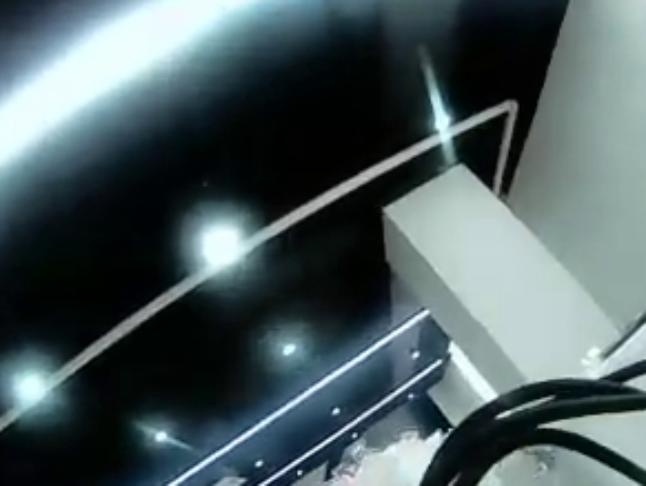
Q1. Guess how far the point at (156, 420) is from the lens.
A1. Roughly 4.10 m

Q2. Estimate the distance between the camera and the point at (174, 311).
A2. Roughly 3.31 m

Q3. Guess how far the point at (569, 234) is from the lens.
A3. Roughly 3.82 m

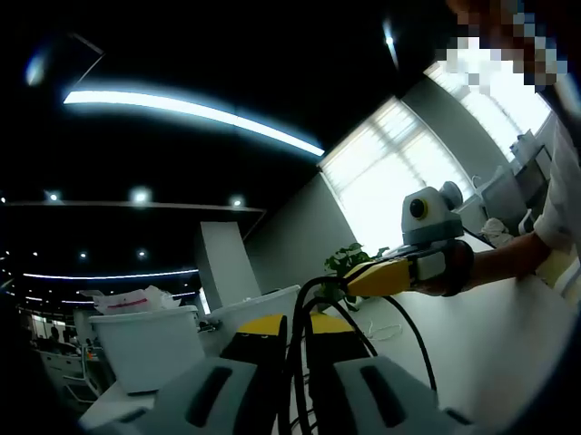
Q4. Guess how far the point at (309, 143) is from the lens.
A4. Roughly 2.45 m

Q5. Estimate the distance between the camera and the point at (349, 236).
A5. Roughly 2.73 m

Q6. Guess how far the point at (411, 114) is from the lens.
A6. Roughly 2.03 m

